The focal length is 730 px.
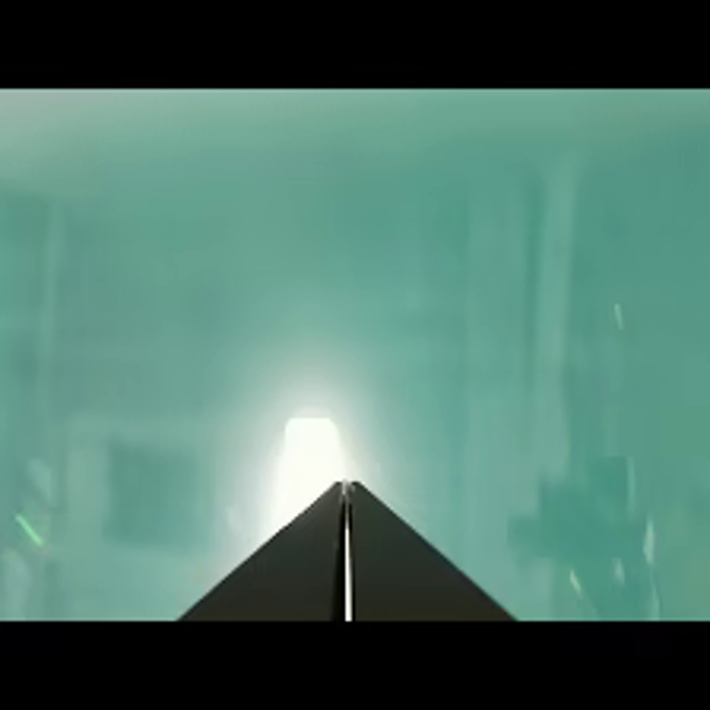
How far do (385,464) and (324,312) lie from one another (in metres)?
0.097

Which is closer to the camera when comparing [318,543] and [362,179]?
[318,543]

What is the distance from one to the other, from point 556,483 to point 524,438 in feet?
0.094

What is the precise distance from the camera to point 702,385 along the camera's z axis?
36.7cm

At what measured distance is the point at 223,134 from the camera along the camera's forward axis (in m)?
0.465

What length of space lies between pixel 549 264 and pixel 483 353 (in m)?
0.059

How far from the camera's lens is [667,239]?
37.7cm

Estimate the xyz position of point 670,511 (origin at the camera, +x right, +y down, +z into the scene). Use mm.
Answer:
(183, 59, 368)

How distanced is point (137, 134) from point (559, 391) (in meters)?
0.316

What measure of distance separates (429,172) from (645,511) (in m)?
0.220

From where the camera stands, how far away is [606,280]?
1.264 feet

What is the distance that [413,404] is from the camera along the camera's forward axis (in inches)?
16.46

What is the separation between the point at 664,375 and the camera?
373 millimetres

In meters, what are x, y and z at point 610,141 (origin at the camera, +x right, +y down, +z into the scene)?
(0.162, -0.136, 0.391)

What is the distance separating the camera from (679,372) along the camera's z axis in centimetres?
37.1

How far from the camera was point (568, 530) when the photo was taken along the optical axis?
0.385 meters

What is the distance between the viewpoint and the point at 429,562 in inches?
4.89

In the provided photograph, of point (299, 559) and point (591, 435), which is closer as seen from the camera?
point (299, 559)

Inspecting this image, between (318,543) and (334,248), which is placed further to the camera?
(334,248)

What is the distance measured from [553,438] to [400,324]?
0.345ft

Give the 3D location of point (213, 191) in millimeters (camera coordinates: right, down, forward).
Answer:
(-60, -129, 462)
